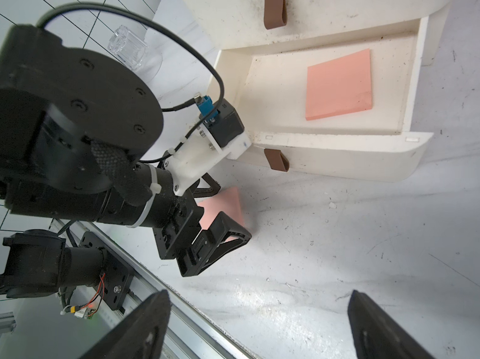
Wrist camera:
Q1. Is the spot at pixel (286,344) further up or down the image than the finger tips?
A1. In the image, the spot at pixel (286,344) appears further down.

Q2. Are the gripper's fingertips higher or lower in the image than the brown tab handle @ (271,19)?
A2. In the image, the gripper's fingertips appear lower than the brown tab handle @ (271,19).

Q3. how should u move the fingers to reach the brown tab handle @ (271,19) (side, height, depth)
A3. The brown tab handle @ (271,19) is 0.010 meters right, 0.132 meters up and 0.181 meters forward.

